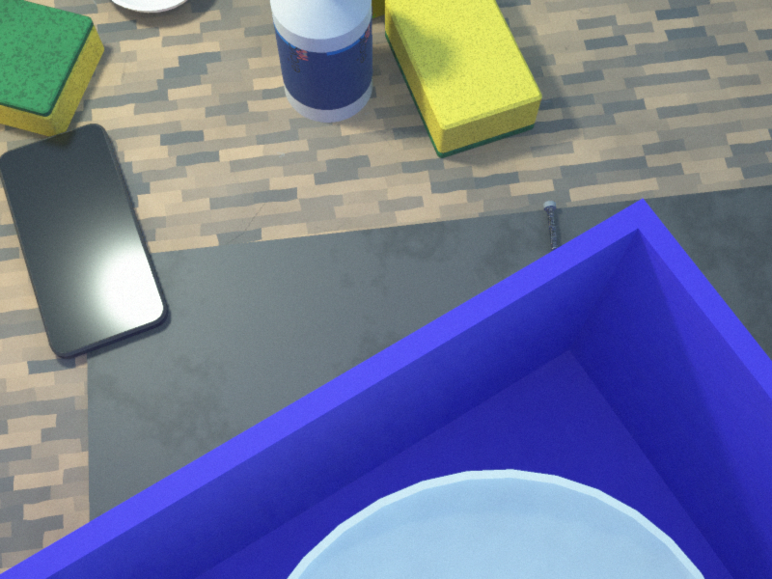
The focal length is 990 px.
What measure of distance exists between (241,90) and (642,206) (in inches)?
12.46

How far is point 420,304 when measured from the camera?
23.37 inches

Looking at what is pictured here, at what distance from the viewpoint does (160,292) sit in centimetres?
58.8

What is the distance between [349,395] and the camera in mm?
397

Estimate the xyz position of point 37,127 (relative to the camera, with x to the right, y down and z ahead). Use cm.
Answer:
(-22.1, -10.2, 62.8)

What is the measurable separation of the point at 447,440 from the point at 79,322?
224 mm

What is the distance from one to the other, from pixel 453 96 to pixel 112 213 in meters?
0.219

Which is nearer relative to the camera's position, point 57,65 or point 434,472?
point 434,472

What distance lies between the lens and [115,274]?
59.1 cm

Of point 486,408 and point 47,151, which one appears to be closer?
point 486,408

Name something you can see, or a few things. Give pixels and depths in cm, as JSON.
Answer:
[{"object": "phone", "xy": [81, 241], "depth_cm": 59.9}]

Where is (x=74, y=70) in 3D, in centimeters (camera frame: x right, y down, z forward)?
(-19.6, -13.8, 62.6)

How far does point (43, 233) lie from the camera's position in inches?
23.65

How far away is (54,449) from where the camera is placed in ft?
1.847

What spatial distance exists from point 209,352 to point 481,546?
226 millimetres

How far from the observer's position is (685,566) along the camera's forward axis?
1.232 ft

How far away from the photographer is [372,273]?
1.971 feet

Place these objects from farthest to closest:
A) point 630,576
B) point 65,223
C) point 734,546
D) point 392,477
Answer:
point 65,223
point 392,477
point 734,546
point 630,576
